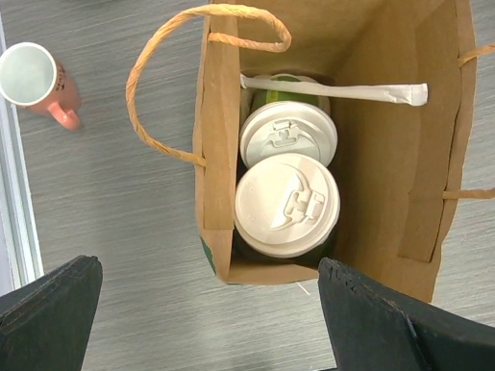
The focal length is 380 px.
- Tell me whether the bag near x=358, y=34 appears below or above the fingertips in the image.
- above
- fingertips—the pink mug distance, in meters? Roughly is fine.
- 0.39 meters
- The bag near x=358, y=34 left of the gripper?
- nope
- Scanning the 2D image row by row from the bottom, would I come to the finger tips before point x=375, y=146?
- yep
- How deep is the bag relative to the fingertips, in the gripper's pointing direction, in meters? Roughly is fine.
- 0.24 meters
